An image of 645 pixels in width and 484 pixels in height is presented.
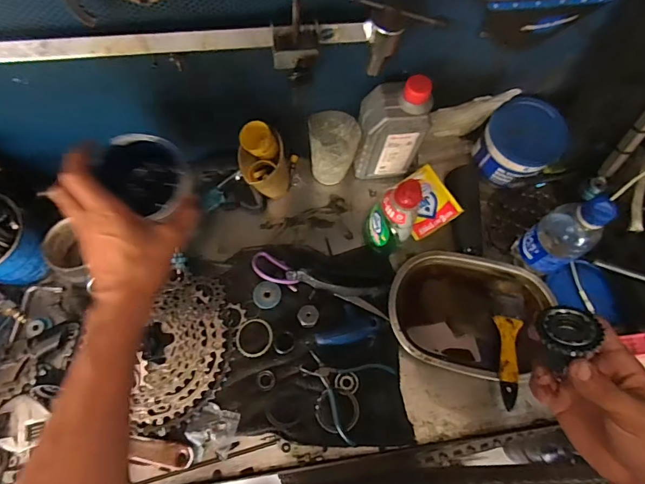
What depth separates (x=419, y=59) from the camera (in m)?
0.49

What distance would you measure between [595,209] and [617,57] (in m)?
0.20

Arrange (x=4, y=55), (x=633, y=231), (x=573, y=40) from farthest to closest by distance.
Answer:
(x=633, y=231), (x=573, y=40), (x=4, y=55)

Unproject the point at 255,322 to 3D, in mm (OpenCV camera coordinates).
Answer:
(-88, 105, 542)

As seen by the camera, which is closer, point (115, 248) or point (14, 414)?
point (115, 248)

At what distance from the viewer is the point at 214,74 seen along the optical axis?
471 mm

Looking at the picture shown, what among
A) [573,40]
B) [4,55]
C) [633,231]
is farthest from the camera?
[633,231]

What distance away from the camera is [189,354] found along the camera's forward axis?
0.51 metres

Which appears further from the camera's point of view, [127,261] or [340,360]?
[340,360]

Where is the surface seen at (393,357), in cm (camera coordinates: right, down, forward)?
(9.2, 14.9, 53.3)

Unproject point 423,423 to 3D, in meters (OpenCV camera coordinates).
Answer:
(0.126, 0.227, 0.515)

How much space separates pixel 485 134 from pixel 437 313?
262mm

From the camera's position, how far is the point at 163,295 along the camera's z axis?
1.763 ft

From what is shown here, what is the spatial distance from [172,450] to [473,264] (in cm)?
44.9

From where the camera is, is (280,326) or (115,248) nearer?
(115,248)

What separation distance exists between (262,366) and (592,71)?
1.810 ft

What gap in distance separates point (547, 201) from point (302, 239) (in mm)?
373

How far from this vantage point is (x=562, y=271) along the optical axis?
588 millimetres

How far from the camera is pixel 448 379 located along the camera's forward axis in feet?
1.76

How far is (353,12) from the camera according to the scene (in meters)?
0.39

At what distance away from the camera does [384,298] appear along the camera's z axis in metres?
0.55

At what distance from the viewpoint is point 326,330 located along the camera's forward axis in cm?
53.7

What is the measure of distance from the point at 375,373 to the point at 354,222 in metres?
0.21
